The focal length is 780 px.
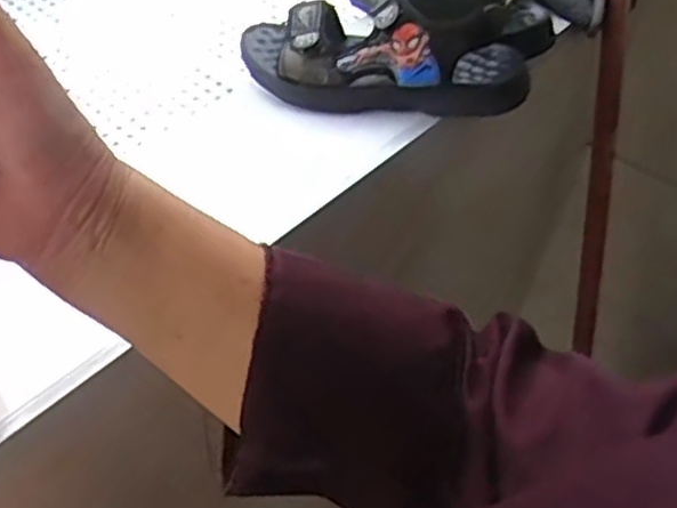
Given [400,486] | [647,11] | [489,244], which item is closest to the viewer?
[400,486]

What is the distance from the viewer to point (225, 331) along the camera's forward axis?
29.4cm

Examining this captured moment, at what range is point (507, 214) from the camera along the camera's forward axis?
2.938 ft

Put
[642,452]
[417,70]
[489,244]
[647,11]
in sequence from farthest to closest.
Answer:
[489,244]
[647,11]
[417,70]
[642,452]

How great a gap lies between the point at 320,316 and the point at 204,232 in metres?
0.057

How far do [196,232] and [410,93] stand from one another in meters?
0.307

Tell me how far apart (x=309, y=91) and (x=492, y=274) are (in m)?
0.454

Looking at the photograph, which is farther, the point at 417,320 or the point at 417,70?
the point at 417,70

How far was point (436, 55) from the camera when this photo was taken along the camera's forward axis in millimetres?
570

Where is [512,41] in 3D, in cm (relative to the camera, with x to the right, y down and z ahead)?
(12.9, -16.1, 60.0)

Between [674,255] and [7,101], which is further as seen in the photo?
[674,255]

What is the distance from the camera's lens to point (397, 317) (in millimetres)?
320

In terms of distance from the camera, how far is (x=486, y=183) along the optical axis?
86.7 centimetres

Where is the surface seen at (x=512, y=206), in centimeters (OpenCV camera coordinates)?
(19.1, -5.4, 88.5)

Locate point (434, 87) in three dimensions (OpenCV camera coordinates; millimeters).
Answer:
(67, -118, 558)

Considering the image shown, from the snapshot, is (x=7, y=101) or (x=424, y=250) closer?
(x=7, y=101)

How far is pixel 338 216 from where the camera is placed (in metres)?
0.941

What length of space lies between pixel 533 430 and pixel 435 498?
57 mm

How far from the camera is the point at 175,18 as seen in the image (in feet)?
3.131

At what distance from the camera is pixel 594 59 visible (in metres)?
0.709

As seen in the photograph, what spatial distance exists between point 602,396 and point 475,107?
326 mm

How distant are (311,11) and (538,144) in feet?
1.073

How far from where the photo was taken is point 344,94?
0.580 meters
